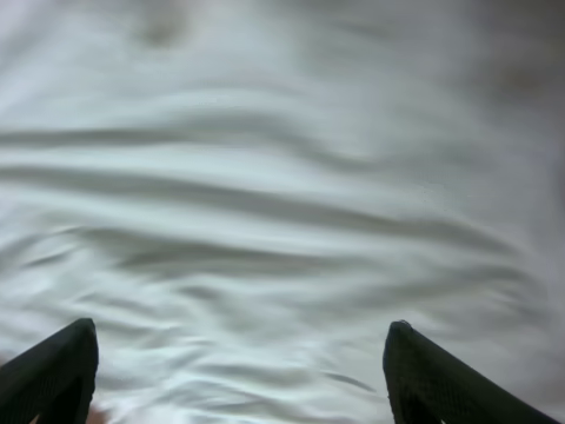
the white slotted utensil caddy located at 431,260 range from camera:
White slotted utensil caddy not found
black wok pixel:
Not in the image
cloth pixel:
245,201
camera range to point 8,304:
11 inches
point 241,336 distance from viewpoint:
9 inches
